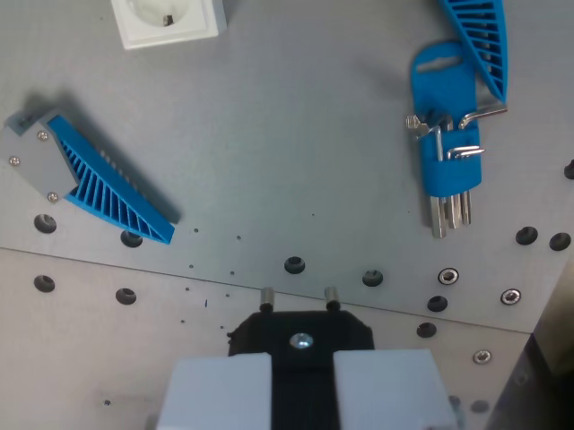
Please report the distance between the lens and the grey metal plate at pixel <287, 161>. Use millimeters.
431 mm.

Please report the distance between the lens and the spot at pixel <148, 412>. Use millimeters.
554 mm.

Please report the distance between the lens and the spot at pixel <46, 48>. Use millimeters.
389 mm.

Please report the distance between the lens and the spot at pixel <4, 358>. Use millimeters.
520 mm.

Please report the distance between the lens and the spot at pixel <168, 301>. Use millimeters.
491 mm.

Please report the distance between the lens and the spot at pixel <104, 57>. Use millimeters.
392 mm.

